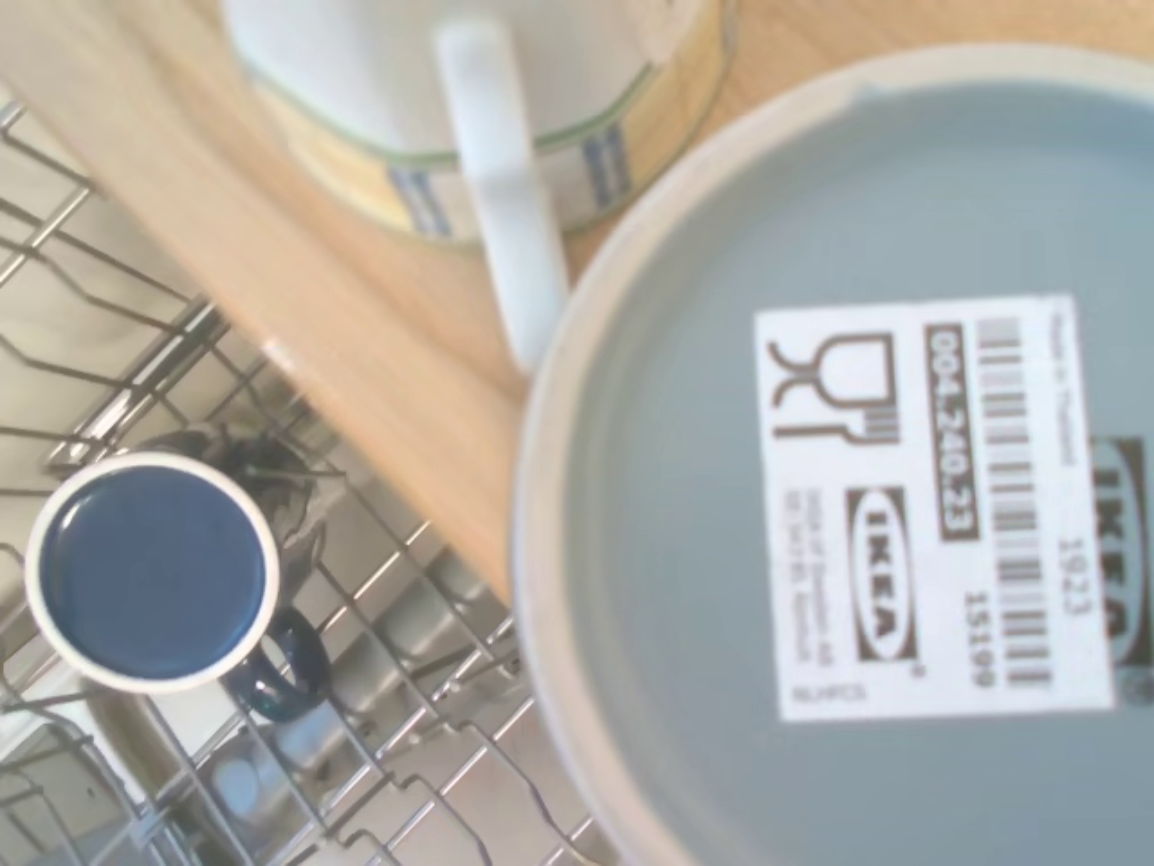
The width of the dark navy mug is 8.5 cm.
